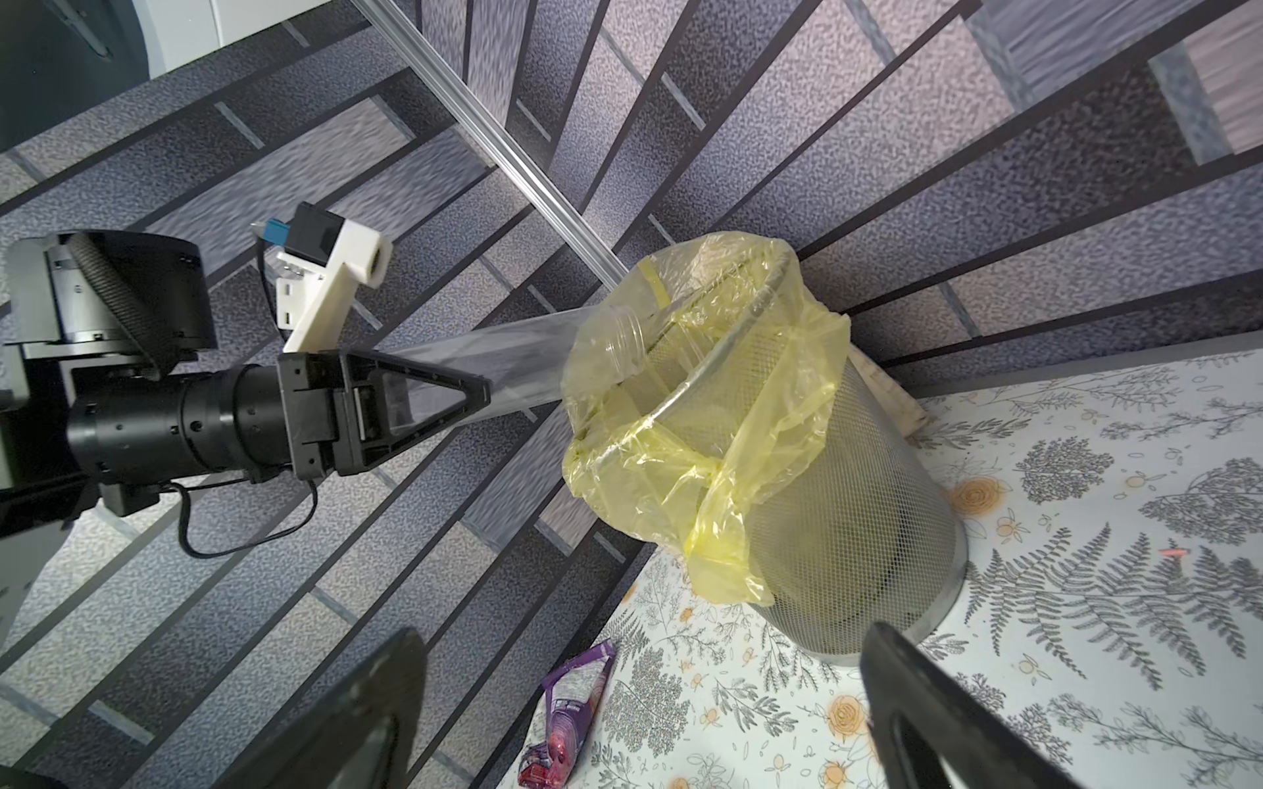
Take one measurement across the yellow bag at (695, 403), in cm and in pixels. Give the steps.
Physical size: about 26.6 cm
Edge pixels: (650, 540), (751, 235)
Apparent size = sqrt((751 - 650)^2 + (540 - 235)^2) = 321 px
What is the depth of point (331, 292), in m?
0.266
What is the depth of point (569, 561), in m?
0.729
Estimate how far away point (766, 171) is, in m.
0.505
